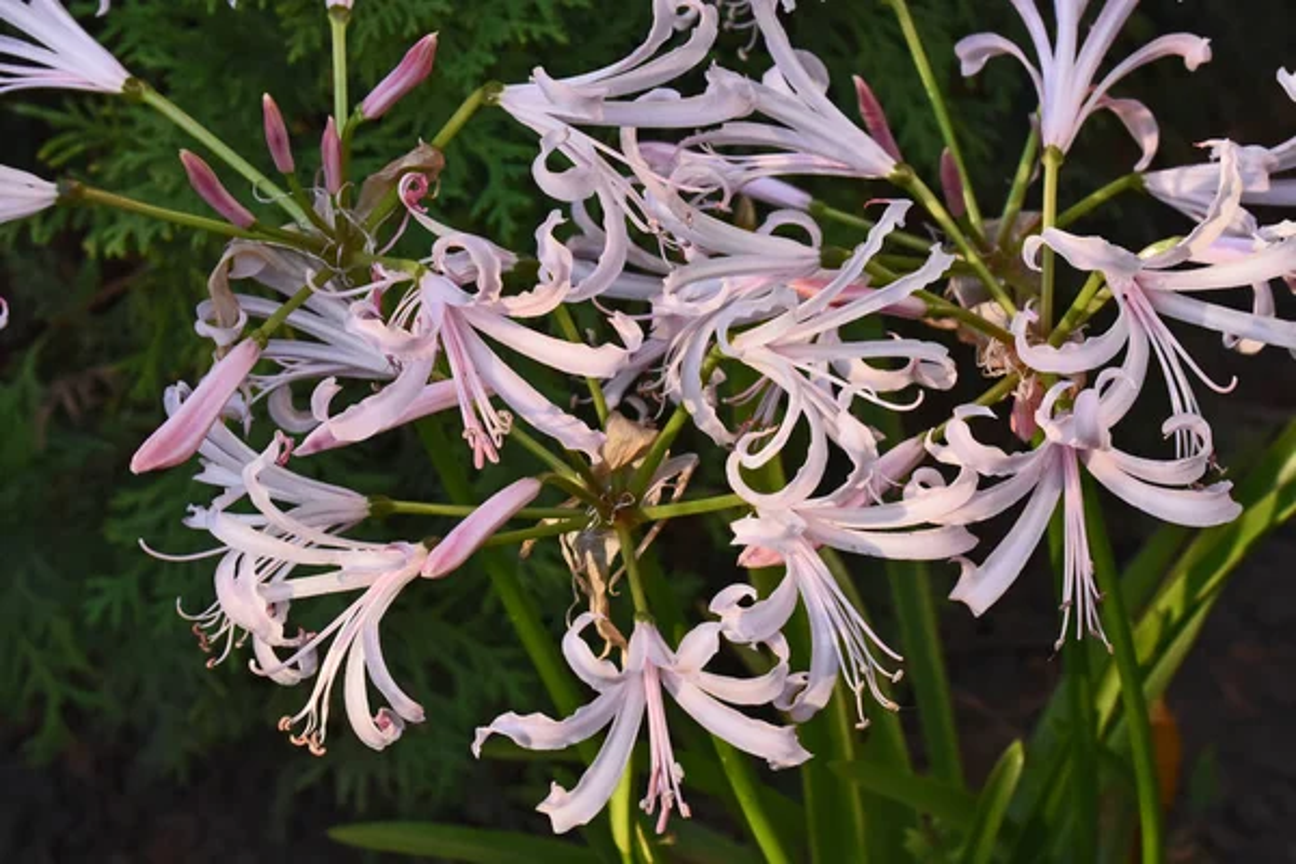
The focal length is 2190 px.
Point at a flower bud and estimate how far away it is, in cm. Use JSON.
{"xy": [197, 411], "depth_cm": 39.3}
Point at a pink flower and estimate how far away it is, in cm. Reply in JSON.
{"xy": [651, 705], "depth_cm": 41.3}
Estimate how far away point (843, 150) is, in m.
0.451
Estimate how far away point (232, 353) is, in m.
0.402
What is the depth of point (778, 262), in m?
0.421
